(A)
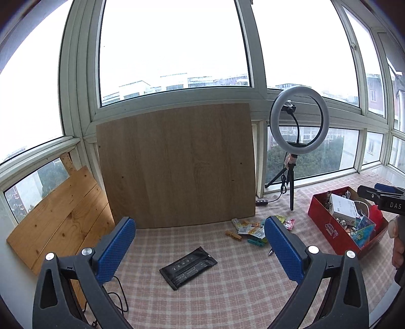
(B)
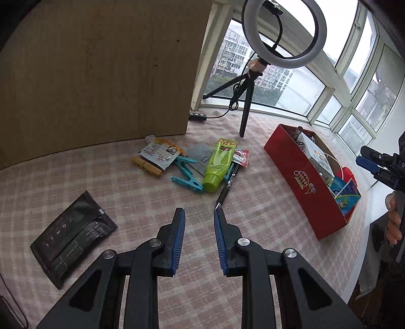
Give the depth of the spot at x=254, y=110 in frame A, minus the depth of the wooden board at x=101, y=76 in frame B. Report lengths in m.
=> 0.32
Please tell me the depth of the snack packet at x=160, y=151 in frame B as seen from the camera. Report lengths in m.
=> 0.27
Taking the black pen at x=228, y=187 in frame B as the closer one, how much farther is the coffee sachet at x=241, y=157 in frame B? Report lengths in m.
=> 0.07
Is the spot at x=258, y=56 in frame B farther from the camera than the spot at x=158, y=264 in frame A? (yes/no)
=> no
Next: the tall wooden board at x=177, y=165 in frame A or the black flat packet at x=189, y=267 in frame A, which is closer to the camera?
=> black flat packet
